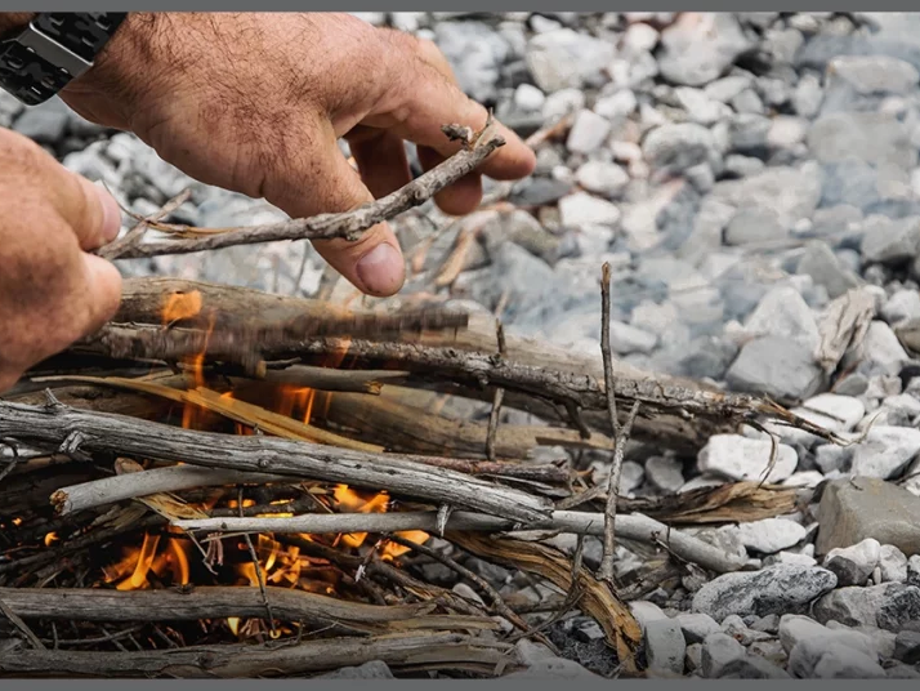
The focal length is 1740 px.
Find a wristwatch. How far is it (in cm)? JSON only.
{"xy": [44, 53], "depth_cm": 91.6}
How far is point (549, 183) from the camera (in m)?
1.485
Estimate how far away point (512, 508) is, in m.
0.892
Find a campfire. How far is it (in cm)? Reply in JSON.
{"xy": [251, 489], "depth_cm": 93.1}
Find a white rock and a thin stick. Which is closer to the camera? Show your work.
White rock: pixel (746, 459), depth ≈ 104.4 cm
Thin stick: pixel (474, 524), depth ≈ 90.6 cm
Compare the depths: 90.6 < 104.4
Answer: thin stick
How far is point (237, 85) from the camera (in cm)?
94.8
